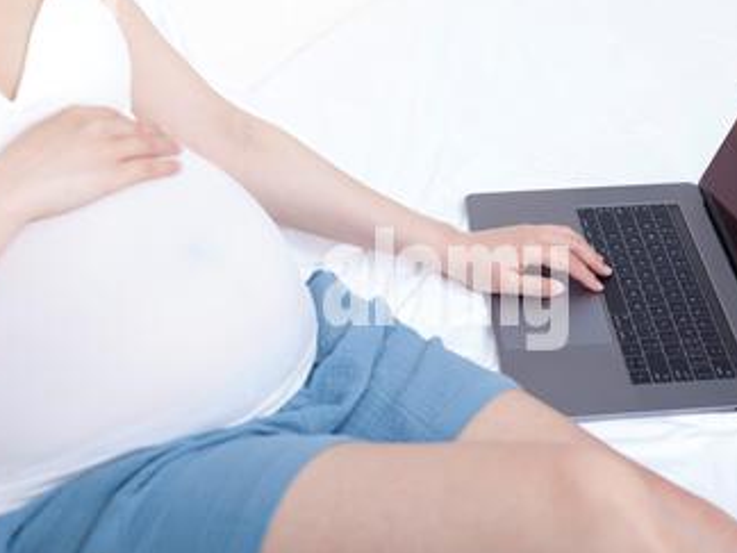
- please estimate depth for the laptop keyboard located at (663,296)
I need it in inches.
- Around 56.7 in.
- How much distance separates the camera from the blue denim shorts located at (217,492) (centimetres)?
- Roughly 110.5 cm from the viewpoint.
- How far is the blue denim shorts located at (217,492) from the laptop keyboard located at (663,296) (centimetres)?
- That's roughly 51.5 cm.
